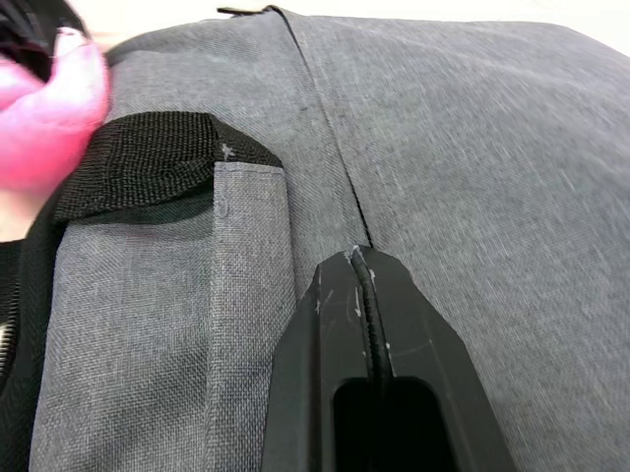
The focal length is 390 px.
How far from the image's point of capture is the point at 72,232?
101 mm

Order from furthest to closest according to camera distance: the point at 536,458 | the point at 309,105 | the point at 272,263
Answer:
the point at 309,105 > the point at 272,263 > the point at 536,458

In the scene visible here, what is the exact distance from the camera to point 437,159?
108 mm

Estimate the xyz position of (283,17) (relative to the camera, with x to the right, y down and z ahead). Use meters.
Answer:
(-0.015, -0.090, 0.163)

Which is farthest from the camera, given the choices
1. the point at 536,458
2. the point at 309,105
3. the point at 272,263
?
the point at 309,105

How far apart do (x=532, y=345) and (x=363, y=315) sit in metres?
0.04

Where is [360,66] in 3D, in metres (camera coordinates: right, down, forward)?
(0.015, -0.057, 0.134)

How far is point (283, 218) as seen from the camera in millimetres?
101

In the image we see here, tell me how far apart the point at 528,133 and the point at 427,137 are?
0.03 m

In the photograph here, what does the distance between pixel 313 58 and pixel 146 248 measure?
8.8cm

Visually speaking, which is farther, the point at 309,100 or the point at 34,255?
the point at 309,100

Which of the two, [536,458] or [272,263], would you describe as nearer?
[536,458]

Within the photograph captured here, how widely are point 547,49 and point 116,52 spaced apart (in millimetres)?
170

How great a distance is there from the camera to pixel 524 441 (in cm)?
7.3

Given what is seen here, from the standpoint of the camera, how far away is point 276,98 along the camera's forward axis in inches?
5.06

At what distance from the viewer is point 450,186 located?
10.3cm

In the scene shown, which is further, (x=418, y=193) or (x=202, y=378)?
(x=418, y=193)

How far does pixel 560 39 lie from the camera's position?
6.54 inches

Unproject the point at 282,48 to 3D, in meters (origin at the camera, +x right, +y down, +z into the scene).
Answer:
(-0.014, -0.070, 0.147)

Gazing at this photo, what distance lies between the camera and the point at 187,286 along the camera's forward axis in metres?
0.09

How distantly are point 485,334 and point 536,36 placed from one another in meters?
0.14

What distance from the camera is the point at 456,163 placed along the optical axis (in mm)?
107
